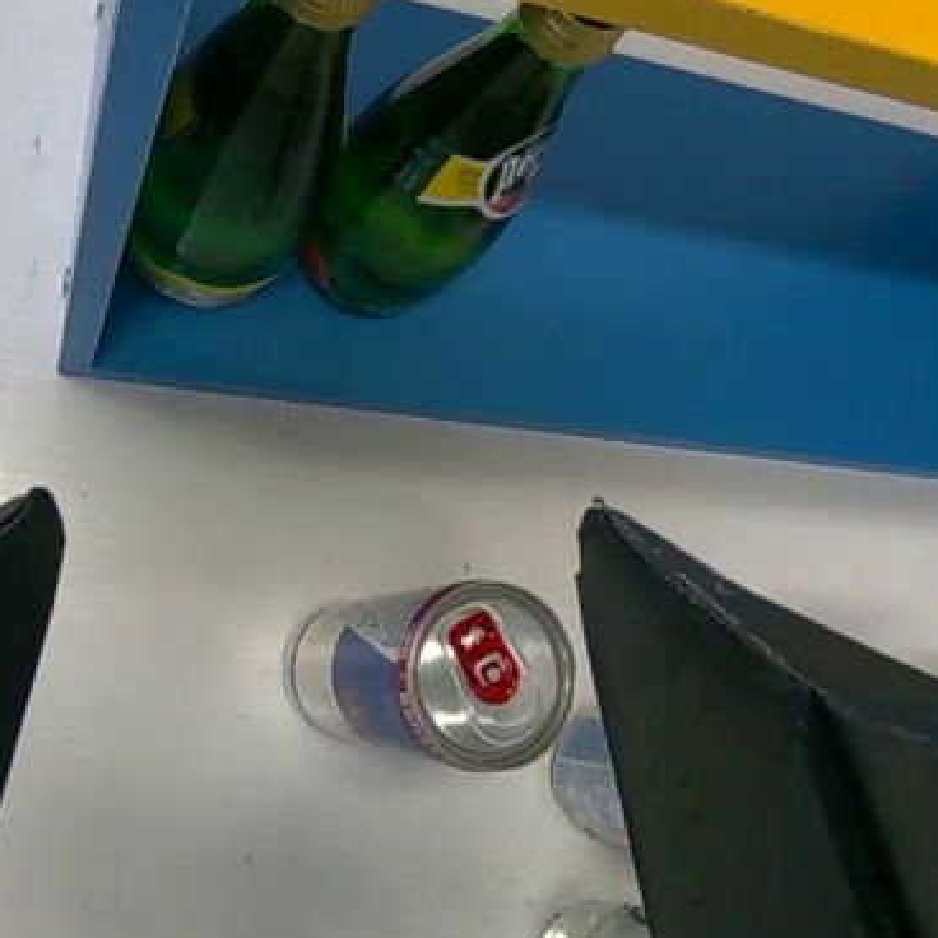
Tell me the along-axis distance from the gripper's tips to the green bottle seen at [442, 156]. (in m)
0.175
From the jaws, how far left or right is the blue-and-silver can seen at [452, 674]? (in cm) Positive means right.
3.2
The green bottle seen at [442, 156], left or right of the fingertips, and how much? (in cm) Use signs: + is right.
3.0
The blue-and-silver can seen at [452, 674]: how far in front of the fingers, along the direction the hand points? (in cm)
3.5
